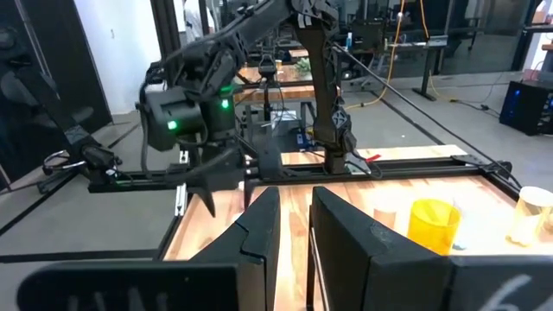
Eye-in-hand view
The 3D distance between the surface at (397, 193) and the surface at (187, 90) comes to 20.6 in.
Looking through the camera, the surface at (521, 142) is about 108.7 in away.
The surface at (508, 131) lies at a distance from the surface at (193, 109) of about 146.2 in.
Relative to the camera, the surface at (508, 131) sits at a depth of 117.9 in.
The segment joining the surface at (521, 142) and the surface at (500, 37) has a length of 104.4 in.
